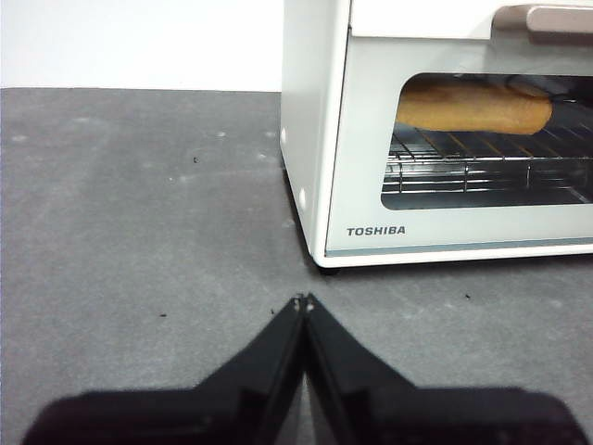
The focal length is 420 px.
> Is the point at (x=88, y=382) farther from the camera than the point at (x=241, y=274), or is it the other way around?
the point at (x=241, y=274)
> If you measured straight from the point at (x=241, y=274) to the point at (x=361, y=307) with a ruler, what would you get (inches)?
3.6 inches
> As seen in the photo, which lies farther from the camera: the point at (x=50, y=400) or the point at (x=444, y=337)?
the point at (x=444, y=337)
> For the point at (x=112, y=108) and the point at (x=361, y=307), how much farther from the camera is the first (inches)?
12.0 inches
> depth from camera for the point at (x=127, y=315)
Use inches.
10.7 inches
> The point at (x=88, y=382) and the point at (x=112, y=108): distance (inches)?
18.4 inches
> Length of the straight line joining the point at (x=444, y=337) and the point at (x=50, y=400) (inches)?
9.1 inches
